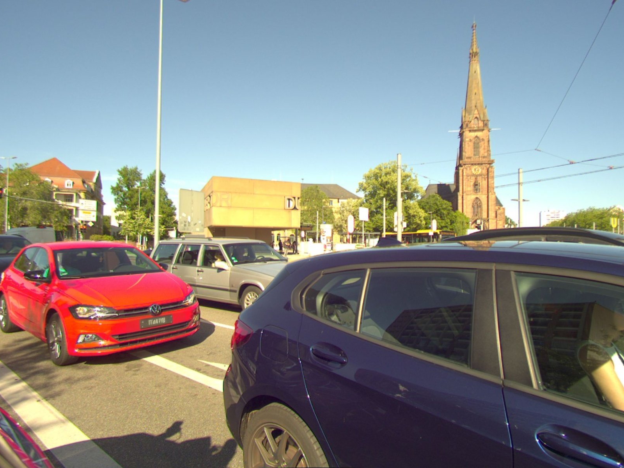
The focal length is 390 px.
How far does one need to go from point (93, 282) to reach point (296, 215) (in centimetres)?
3612

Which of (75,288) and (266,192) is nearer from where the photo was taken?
(75,288)

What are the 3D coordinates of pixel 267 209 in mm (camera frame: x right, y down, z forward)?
(-4567, -2422, 39767)

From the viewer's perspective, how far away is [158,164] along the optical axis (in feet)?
54.4

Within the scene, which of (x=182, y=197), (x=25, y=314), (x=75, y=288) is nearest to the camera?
(x=75, y=288)

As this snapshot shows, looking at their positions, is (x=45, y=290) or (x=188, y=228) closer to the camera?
(x=45, y=290)

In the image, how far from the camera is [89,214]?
45.2m

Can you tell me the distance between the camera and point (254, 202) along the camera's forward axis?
39.3 meters

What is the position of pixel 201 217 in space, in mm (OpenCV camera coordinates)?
(-4428, -644, 15565)

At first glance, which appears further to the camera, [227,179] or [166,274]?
[227,179]

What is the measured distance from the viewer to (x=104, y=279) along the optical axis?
16.2ft

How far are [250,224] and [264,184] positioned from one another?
428 cm

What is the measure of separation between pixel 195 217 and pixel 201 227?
0.44m

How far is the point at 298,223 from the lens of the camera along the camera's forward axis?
41.0 metres

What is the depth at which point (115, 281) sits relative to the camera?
4928 millimetres

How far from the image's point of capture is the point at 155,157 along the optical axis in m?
16.5

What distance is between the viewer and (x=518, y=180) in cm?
3009

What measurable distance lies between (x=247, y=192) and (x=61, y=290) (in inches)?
1373

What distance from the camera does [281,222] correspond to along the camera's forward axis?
40.3 meters

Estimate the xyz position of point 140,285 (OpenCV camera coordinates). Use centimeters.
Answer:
(-218, 63, 499)

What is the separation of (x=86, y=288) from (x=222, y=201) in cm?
3424

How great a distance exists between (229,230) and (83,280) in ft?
123

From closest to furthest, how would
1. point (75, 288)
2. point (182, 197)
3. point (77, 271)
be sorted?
point (75, 288), point (77, 271), point (182, 197)
